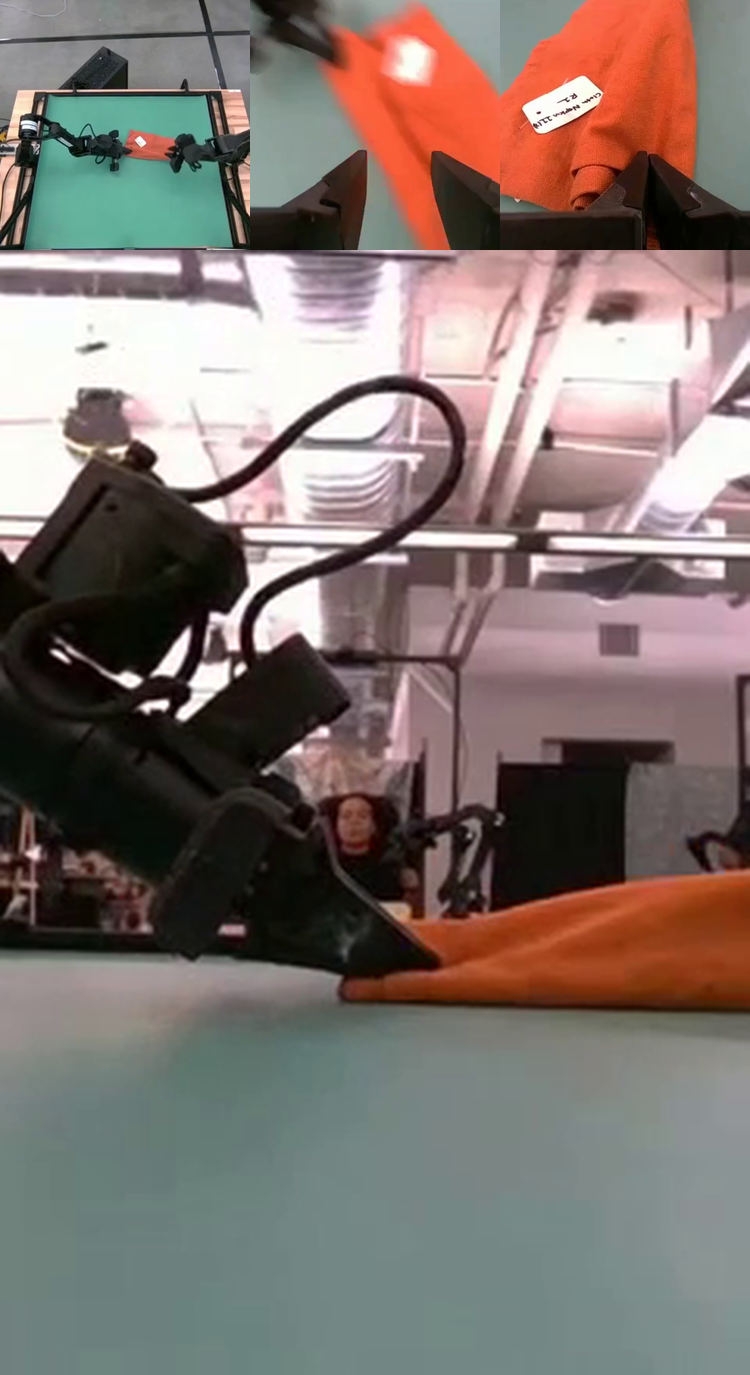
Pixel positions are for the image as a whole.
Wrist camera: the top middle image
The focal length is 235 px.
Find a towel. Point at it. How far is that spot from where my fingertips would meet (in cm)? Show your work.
Where the fingertips would meet: pixel (398, 160), depth ≈ 10.9 cm
Towel: pixel (446, 113), depth ≈ 24.8 cm
Ahead = object depth - fingertip depth = 24.8 - 10.9 = 13.9 cm
Right of the fingertips ≈ 6.4 cm
Down from the fingertips ≈ -2.6 cm
Distance = sqrt(ahead^2 + right^2 + down^2) = sqrt(13.9^2 + 6.4^2 + (-2.6)^2) = 15.5 cm
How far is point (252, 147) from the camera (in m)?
0.290
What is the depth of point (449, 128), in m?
0.241
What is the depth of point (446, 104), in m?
0.252
